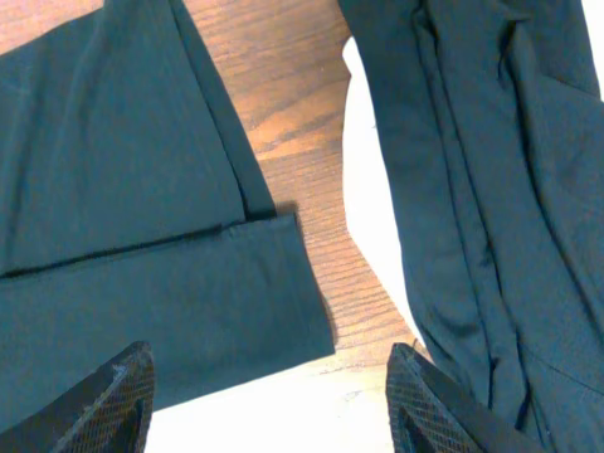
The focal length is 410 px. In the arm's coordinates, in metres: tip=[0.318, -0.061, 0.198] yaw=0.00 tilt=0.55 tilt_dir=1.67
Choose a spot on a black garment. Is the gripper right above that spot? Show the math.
Black garment: pixel (532, 178)
Where the gripper would land: (288, 307)
Offset right in the image: about 0.163 m
Offset up in the image: about 0.087 m
Image right, in the arm's axes = (cos(yaw), sin(yaw)) = (cos(0.00), sin(0.00)) = (1.000, 0.000)
Image up, in the arm's axes = (-sin(yaw), cos(yaw)) = (0.000, 1.000)
Move = offset right * image right + offset up * image up = 0.163 * (1.000, 0.000) + 0.087 * (0.000, 1.000) = (0.163, 0.087) m
Target = tip + move = (0.318, -0.061) + (0.163, 0.087) = (0.481, 0.026) m
Distance to move = sqrt(0.163^2 + 0.087^2) = 0.185 m
Lined up (within 0.02 m)? 0.185 >= 0.02, so no
